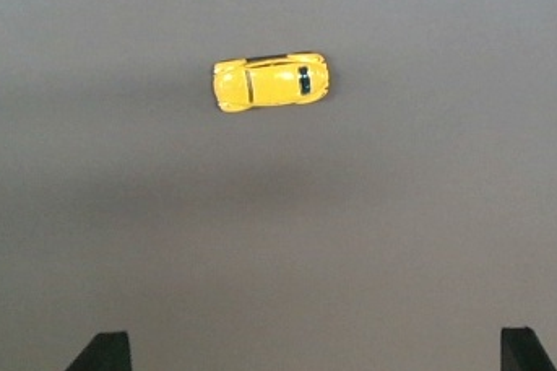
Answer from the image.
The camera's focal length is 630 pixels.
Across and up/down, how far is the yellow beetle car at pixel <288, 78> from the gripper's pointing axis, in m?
Left by 0.048 m and up by 0.041 m
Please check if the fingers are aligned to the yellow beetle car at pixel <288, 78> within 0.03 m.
No
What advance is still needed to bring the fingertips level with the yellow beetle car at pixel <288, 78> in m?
About 0.397 m
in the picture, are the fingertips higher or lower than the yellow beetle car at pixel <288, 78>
Lower
